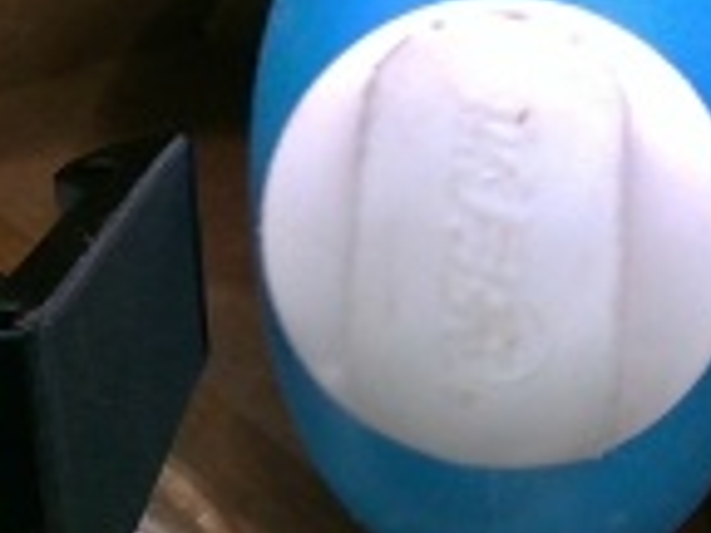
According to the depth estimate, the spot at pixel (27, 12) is 15.4 centimeters from the camera.
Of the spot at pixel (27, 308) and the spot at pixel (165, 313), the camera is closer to the spot at pixel (27, 308).
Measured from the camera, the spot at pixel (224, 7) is 25.4 centimeters away.
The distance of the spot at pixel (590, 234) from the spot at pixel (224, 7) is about 19.2 centimeters.
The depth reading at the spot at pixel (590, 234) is 7.7 centimeters.
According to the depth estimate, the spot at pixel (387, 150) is 7.5 centimeters from the camera.
